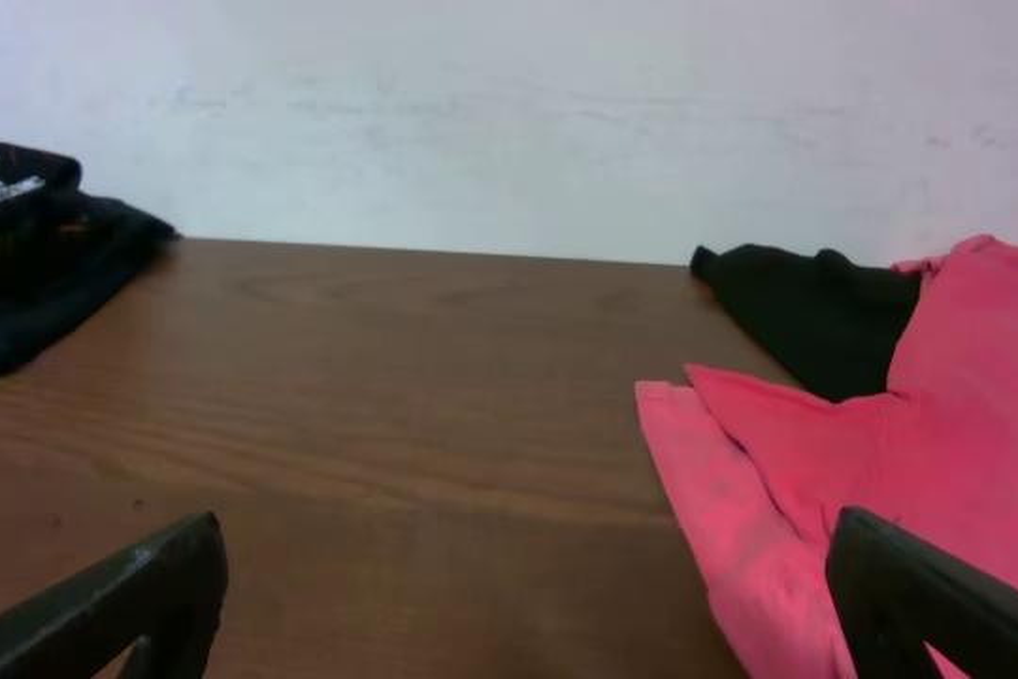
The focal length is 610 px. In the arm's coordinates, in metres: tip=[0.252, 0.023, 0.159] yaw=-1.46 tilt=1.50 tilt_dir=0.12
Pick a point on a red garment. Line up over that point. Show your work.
Red garment: pixel (983, 453)
Where the gripper would land: below the image
Offset right in the image ≈ 0.252 m
Offset up in the image ≈ 0.201 m
Image right, in the arm's axes = (cos(yaw), sin(yaw)) = (cos(-1.46), sin(-1.46)) = (0.111, -0.994)
Image up, in the arm's axes = (-sin(yaw), cos(yaw)) = (0.994, 0.111)
Move = offset right × image right + offset up × image up = 0.252 × (0.111, -0.994) + 0.201 × (0.994, 0.111) = (0.228, -0.228) m
Goal = tip + move = (0.252, 0.023) + (0.228, -0.228) = (0.480, -0.205) m
Length of the move = √(0.228² + (-0.228)²) = 0.322 m
Lined up already (within 0.02 m)? 0.322 ≥ 0.02, so no
